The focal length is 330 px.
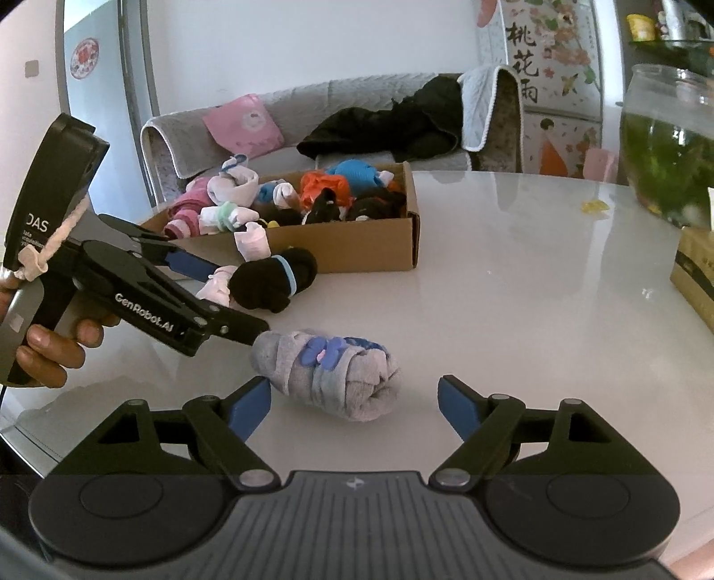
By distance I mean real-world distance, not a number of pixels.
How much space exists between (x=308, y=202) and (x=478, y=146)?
921 millimetres

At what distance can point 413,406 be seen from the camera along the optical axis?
6.21 inches

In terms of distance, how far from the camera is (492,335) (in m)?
0.19

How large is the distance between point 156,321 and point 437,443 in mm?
140

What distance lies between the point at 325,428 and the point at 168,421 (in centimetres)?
9.0

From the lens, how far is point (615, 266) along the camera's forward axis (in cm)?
24.0

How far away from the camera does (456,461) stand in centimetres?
6.2

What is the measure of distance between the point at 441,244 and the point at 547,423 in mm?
245

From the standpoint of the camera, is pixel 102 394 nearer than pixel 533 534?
No

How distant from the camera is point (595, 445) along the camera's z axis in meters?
0.06

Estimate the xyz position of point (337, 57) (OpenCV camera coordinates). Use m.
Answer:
(-0.106, -1.332, 1.419)

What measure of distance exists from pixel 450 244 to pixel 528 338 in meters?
0.14

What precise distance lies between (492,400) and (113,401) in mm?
226

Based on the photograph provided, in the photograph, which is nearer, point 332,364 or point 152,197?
point 332,364

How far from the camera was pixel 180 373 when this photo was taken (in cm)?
19.2

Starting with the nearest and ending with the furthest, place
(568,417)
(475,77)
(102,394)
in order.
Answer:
1. (568,417)
2. (102,394)
3. (475,77)

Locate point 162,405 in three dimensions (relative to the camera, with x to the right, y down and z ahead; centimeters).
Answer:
(-11.9, 6.3, 16.9)

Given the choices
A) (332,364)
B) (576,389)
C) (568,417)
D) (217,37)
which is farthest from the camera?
(217,37)

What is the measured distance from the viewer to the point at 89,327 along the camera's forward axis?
142mm

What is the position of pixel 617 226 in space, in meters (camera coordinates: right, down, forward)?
(0.332, -0.098, 0.313)

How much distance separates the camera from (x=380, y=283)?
0.25 m

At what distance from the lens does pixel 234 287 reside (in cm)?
20.2

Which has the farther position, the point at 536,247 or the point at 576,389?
the point at 536,247
